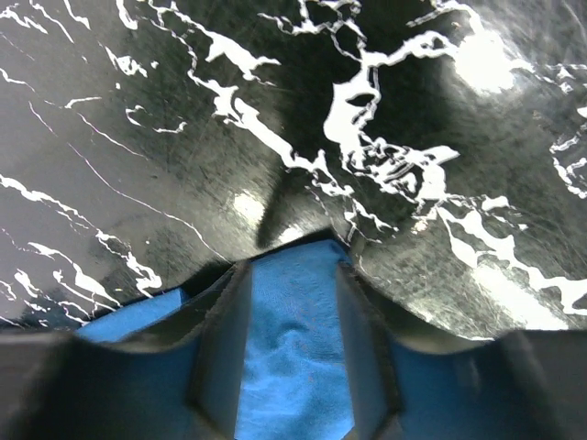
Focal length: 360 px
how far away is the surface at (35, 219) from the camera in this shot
~0.18 meters
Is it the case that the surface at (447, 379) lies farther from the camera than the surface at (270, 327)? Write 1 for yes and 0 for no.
0
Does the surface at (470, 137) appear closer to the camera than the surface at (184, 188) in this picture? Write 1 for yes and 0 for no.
1
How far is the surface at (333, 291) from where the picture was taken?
~0.16 meters
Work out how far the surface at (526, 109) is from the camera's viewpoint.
~0.10 meters
